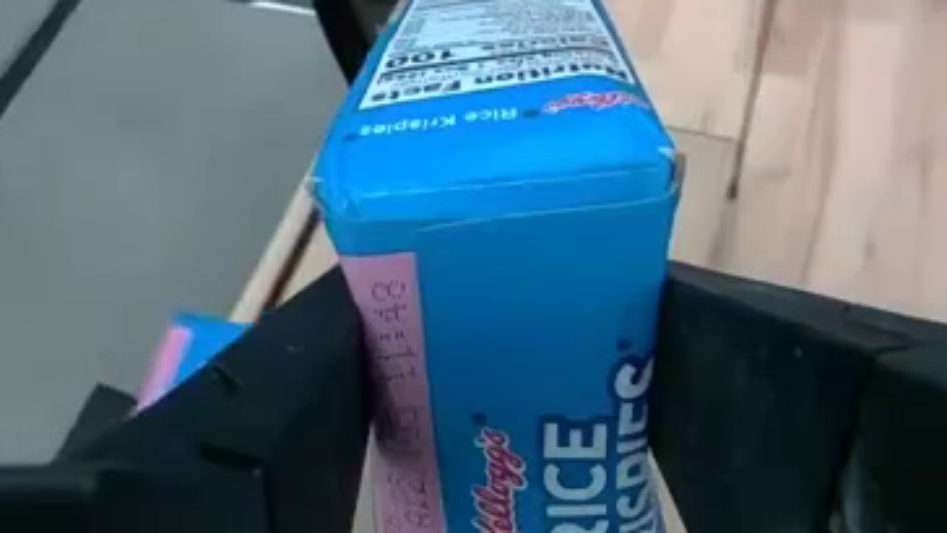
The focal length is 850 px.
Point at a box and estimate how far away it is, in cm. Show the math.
Pixel: (498, 167)
Edge pixels: (353, 297), (658, 293)
Span in pixels = sqrt((658 - 353)**2 + (297 - 293)**2) = 305 px
True span ~ 3.2 cm
Depth = focal length * true span / span in pixels = 850 * 3.2 / 305 = 8.9 cm
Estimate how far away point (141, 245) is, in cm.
148.4
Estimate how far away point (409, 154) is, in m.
0.086
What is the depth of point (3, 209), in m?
1.598
